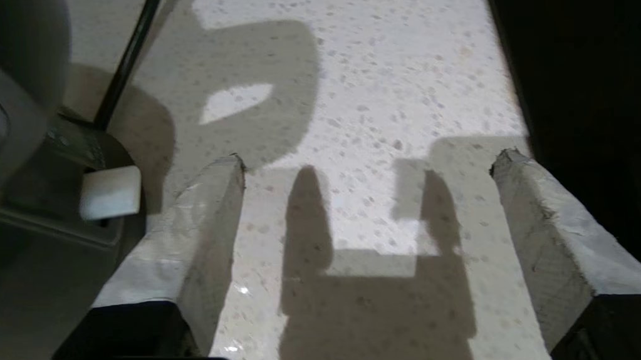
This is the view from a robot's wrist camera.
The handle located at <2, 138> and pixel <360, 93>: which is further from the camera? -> Pixel <360, 93>.
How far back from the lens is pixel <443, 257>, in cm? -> 16.1 centimeters.
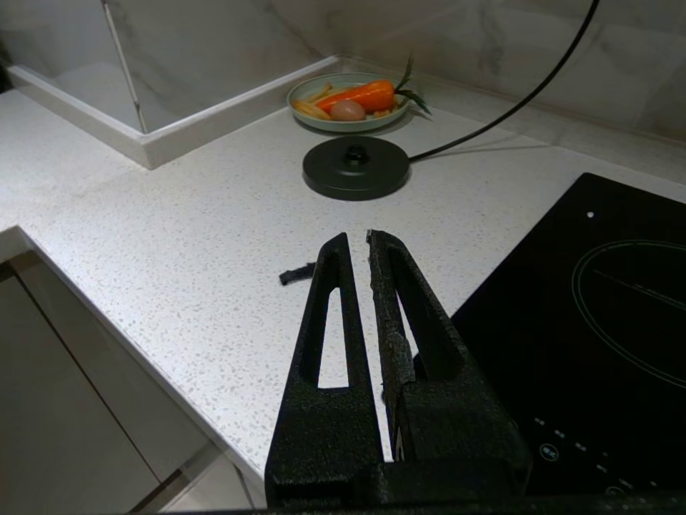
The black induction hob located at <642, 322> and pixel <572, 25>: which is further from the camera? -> Pixel <572, 25>.
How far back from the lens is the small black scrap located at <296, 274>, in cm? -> 46.3 centimeters.
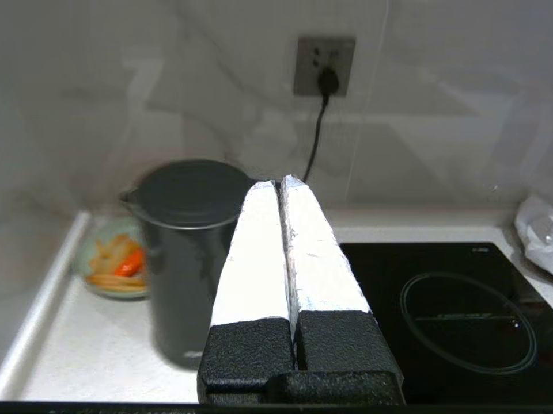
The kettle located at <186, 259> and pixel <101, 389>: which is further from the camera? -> Pixel <101, 389>.
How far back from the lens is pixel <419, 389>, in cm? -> 48.5 centimeters.
